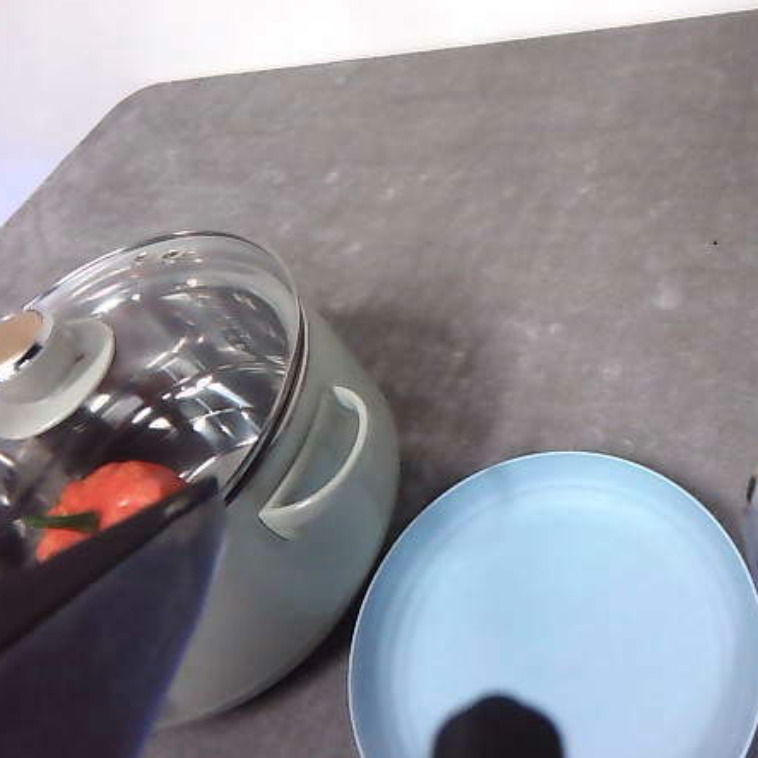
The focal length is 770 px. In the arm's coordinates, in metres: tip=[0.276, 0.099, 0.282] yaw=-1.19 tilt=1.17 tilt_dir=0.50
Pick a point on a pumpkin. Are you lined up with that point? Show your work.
Pumpkin: pixel (113, 490)
Going straight down, the gripper lands: below the image
Gap right in the image: about -0.243 m
Gap up in the image: about 0.153 m
Image right, in the arm's axes = (cos(yaw), sin(yaw)) = (cos(-1.19), sin(-1.19)) = (0.372, -0.928)
Image up, in the arm's axes = (-sin(yaw), cos(yaw)) = (0.928, 0.372)
Move = gap right * image right + gap up * image up = -0.243 * (0.372, -0.928) + 0.153 * (0.928, 0.372) = (0.052, 0.282) m
New position = tip + move = (0.276, 0.099) + (0.052, 0.282) = (0.328, 0.381) m
Length of the move = sqrt(0.052^2 + 0.282^2) = 0.287 m
Lined up (within 0.02 m)? 0.287 >= 0.02, so no
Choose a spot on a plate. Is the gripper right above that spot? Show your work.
Plate: pixel (556, 625)
Going straight down, the gripper lands: below the image
Gap right in the image: about -0.035 m
Gap up in the image: about 0.101 m
Image right, in the arm's axes = (cos(yaw), sin(yaw)) = (cos(-1.19), sin(-1.19)) = (0.372, -0.928)
Image up, in the arm's axes = (-sin(yaw), cos(yaw)) = (0.928, 0.372)
Move = gap right * image right + gap up * image up = -0.035 * (0.372, -0.928) + 0.101 * (0.928, 0.372) = (0.081, 0.070) m
New position = tip + move = (0.276, 0.099) + (0.081, 0.070) = (0.357, 0.169) m
Length of the move = sqrt(0.081^2 + 0.070^2) = 0.107 m
Lined up (within 0.02 m)? 0.107 >= 0.02, so no
